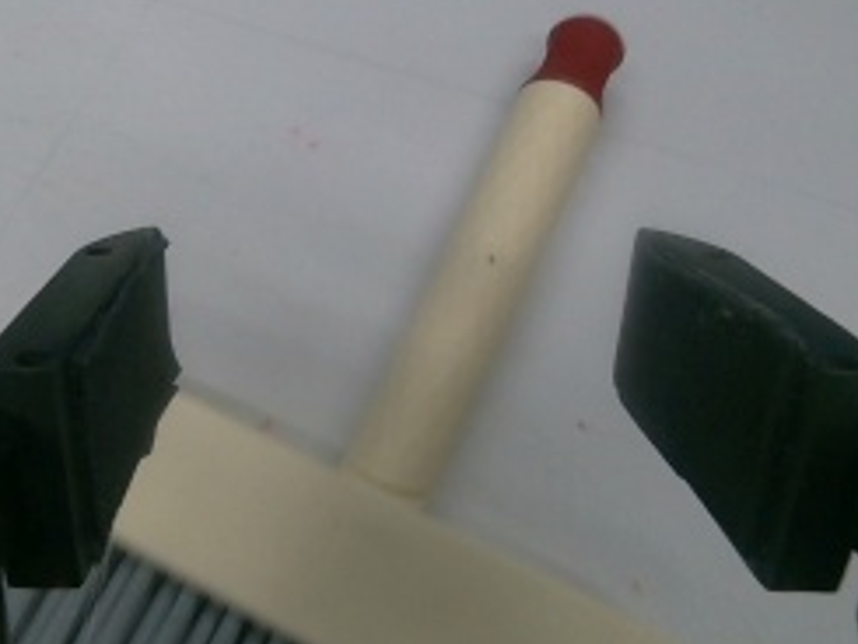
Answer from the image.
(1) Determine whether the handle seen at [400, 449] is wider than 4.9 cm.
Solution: no
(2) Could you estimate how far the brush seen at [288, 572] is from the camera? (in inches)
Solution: 6 in
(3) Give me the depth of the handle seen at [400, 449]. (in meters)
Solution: 0.17 m
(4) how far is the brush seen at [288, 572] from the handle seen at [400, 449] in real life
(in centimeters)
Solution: 4 cm
